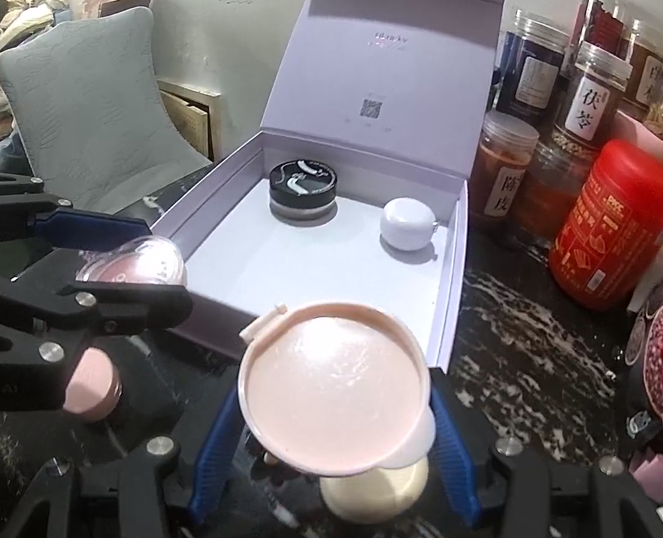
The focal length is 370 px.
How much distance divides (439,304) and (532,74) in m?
0.259

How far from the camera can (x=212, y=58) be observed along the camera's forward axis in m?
0.791

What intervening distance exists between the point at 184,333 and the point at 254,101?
68.5cm

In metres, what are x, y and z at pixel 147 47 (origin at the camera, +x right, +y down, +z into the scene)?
(-0.480, -0.581, 0.746)

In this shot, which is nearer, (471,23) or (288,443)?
(288,443)

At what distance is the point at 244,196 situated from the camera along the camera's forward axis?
0.372 m

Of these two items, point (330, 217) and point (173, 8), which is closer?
point (330, 217)

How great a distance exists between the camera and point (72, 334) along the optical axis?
8.8cm

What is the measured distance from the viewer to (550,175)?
0.318 m

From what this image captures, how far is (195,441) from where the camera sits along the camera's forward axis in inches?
2.99

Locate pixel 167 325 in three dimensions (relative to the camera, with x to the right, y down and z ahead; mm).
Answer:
(-65, 22, 135)

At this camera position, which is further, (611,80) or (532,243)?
(532,243)

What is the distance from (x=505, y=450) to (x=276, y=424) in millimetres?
62

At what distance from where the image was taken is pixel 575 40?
11.52 inches

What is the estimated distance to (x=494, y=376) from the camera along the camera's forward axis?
0.250 metres

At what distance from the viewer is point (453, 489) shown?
0.074 meters

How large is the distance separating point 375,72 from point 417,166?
108mm

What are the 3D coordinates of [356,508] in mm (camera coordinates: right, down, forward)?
(12, 111, 145)

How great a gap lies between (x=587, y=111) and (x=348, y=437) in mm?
359

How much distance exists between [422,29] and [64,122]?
77.7 centimetres

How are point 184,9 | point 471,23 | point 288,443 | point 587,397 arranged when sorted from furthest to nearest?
1. point 184,9
2. point 471,23
3. point 587,397
4. point 288,443

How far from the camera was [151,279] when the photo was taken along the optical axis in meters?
0.145

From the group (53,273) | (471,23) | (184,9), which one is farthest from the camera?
(184,9)
